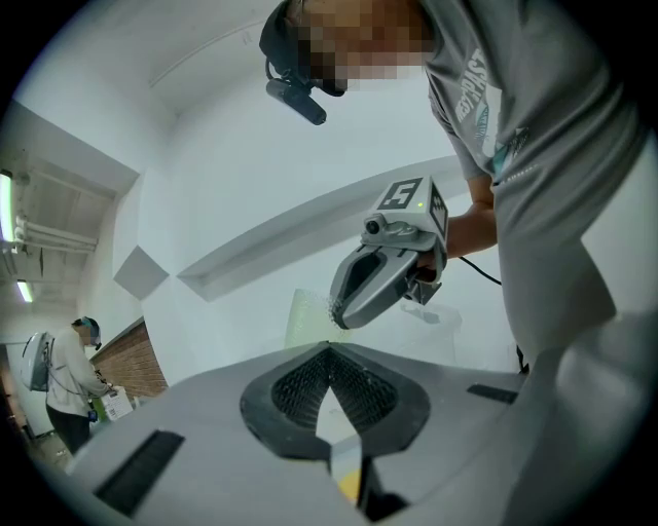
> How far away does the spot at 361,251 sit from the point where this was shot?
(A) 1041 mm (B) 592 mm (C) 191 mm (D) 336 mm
C
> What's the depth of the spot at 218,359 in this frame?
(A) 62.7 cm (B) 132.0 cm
A
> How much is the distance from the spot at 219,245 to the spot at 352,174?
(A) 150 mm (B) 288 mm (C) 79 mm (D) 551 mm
D
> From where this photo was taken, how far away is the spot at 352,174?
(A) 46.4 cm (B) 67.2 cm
A
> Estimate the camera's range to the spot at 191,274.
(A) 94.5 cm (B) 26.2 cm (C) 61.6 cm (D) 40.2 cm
C
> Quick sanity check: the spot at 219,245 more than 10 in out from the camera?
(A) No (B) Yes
B
